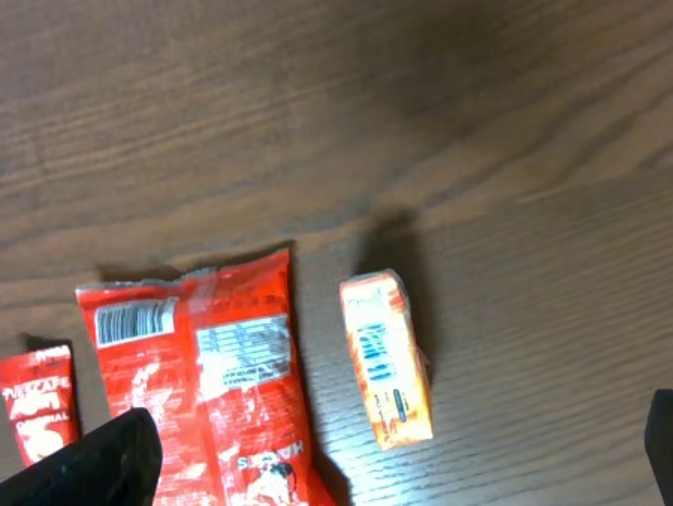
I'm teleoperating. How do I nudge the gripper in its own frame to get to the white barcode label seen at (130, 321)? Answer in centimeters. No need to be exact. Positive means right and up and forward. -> (-13, -5, 13)
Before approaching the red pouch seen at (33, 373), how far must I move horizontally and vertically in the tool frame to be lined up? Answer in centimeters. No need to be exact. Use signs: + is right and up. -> (-19, -9)
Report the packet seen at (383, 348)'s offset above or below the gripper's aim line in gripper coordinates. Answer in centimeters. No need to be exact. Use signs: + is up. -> -5
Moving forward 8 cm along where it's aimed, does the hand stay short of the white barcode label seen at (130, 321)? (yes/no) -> yes
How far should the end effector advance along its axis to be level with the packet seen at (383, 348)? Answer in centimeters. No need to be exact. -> 10
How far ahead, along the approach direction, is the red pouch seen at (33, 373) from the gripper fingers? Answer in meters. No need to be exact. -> 0.14
